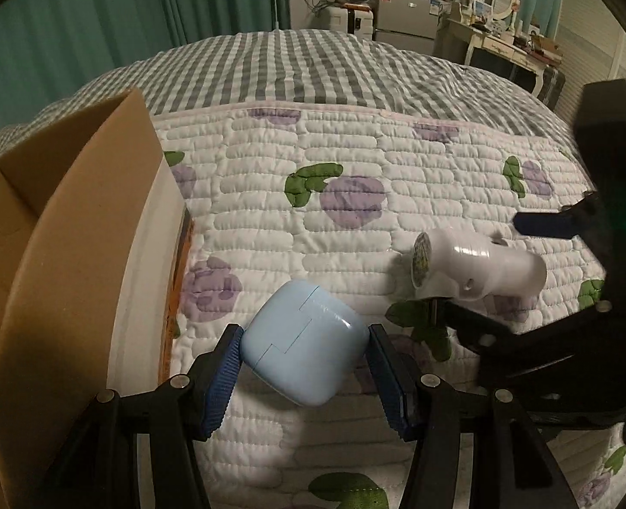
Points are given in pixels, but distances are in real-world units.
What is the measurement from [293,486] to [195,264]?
141 millimetres

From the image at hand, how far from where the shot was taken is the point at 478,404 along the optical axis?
6.3cm

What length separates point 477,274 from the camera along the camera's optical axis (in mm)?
127

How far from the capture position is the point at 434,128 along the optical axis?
0.669 feet

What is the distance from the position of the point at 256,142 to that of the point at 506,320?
0.227 metres

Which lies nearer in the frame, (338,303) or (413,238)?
(338,303)

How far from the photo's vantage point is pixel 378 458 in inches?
4.17

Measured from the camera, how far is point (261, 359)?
0.098 m

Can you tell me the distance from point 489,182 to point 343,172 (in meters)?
0.127

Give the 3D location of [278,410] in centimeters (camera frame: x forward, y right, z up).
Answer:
(11.8, -1.7, -7.9)

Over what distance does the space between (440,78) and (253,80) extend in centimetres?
25.0

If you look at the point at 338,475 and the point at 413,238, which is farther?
the point at 413,238

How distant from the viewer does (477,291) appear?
0.423ft

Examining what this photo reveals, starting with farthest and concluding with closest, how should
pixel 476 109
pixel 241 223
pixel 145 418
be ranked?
1. pixel 476 109
2. pixel 241 223
3. pixel 145 418

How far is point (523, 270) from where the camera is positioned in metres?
0.136

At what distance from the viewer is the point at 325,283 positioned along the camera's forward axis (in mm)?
156

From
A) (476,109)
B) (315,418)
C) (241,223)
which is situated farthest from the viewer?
(476,109)

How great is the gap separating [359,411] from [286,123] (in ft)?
0.680

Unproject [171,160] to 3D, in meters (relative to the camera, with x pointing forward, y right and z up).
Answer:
(0.188, -0.116, 0.079)

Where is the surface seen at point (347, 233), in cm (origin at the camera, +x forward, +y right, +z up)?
(16.9, 2.2, 1.4)

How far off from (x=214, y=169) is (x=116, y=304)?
0.426 feet

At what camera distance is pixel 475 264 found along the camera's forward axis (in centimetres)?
12.7

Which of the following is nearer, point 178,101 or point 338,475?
point 338,475
